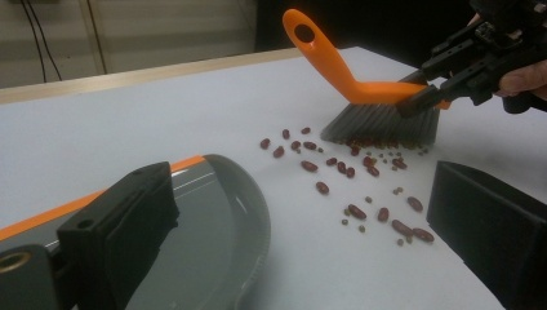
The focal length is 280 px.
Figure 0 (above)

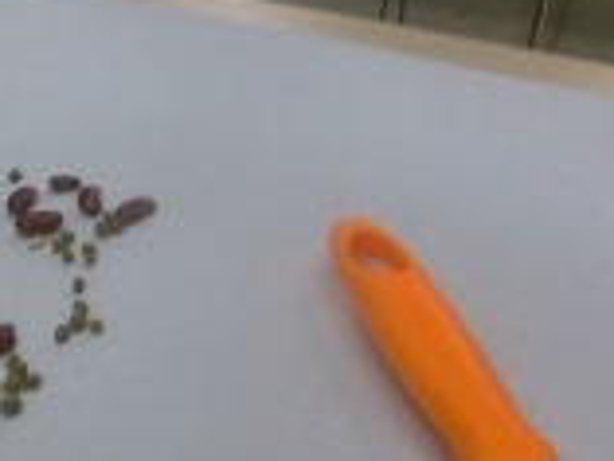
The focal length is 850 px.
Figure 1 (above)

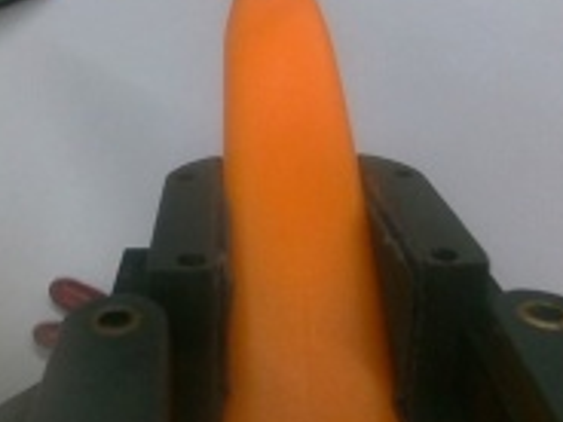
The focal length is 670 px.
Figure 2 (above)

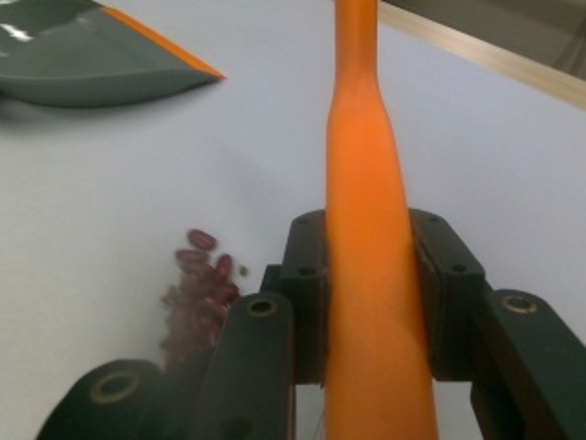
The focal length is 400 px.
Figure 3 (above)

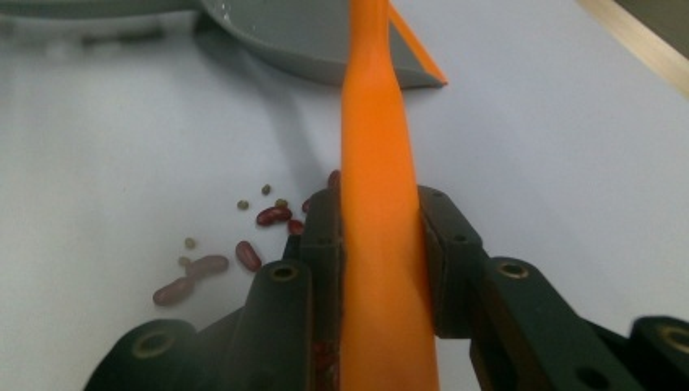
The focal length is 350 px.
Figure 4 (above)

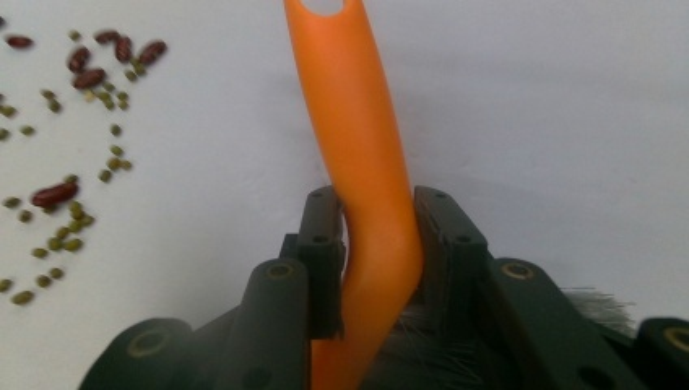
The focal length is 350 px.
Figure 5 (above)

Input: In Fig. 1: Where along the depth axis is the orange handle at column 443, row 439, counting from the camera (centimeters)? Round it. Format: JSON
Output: {"value_cm": 21}
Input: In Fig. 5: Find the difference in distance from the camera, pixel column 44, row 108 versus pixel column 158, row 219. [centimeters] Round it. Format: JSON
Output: {"value_cm": 3}
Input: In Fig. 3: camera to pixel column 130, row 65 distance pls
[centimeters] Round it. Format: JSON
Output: {"value_cm": 33}
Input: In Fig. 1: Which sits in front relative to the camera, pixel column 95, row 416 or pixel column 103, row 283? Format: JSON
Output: {"value": "pixel column 95, row 416"}
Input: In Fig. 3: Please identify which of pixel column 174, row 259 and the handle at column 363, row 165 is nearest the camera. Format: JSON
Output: {"value": "handle at column 363, row 165"}
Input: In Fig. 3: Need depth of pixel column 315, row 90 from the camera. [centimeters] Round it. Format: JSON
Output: {"value_cm": 31}
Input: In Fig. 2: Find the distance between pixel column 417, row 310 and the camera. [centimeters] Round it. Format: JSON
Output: {"value_cm": 8}
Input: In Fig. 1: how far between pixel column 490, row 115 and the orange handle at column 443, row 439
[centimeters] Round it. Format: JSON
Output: {"value_cm": 21}
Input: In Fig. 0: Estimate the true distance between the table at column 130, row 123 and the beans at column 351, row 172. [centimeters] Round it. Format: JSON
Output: {"value_cm": 24}
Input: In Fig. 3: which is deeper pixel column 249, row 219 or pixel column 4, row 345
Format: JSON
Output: {"value": "pixel column 249, row 219"}
